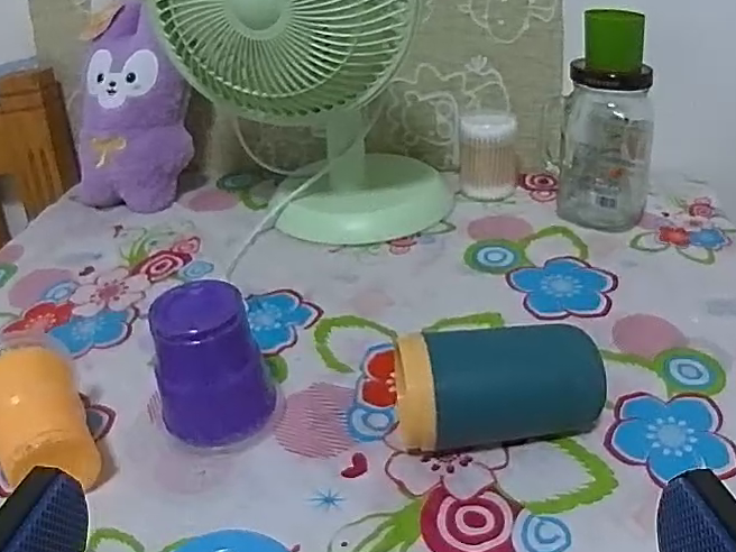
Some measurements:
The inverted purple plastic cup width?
59 mm
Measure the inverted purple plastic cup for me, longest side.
93 mm
